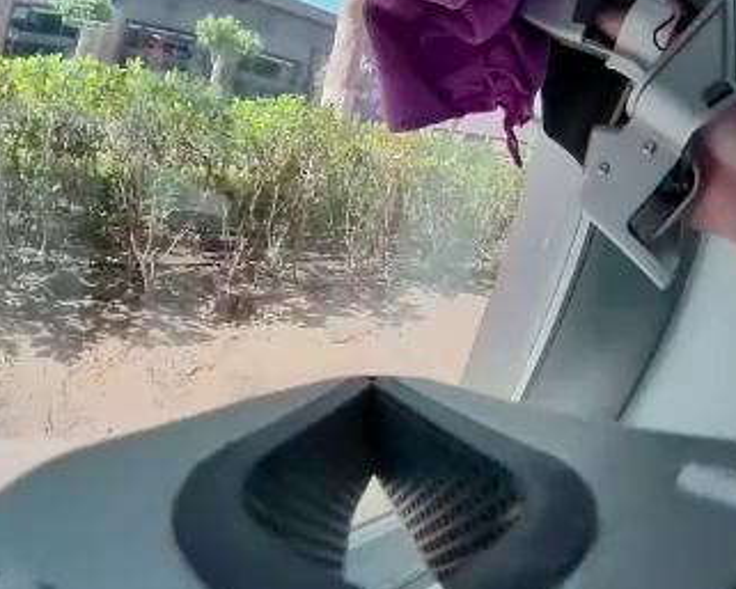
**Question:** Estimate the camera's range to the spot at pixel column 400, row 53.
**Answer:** The camera is 6.0 inches from the spot at pixel column 400, row 53.

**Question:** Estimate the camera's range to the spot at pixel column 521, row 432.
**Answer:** The camera is 3.0 inches from the spot at pixel column 521, row 432.

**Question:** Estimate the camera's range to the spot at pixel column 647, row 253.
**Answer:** The camera is 5.4 inches from the spot at pixel column 647, row 253.

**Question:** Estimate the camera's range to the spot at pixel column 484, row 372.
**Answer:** The camera is 21.6 inches from the spot at pixel column 484, row 372.

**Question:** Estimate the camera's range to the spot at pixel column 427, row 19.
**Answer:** The camera is 5.2 inches from the spot at pixel column 427, row 19.

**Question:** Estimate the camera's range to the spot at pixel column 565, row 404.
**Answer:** The camera is 16.0 inches from the spot at pixel column 565, row 404.

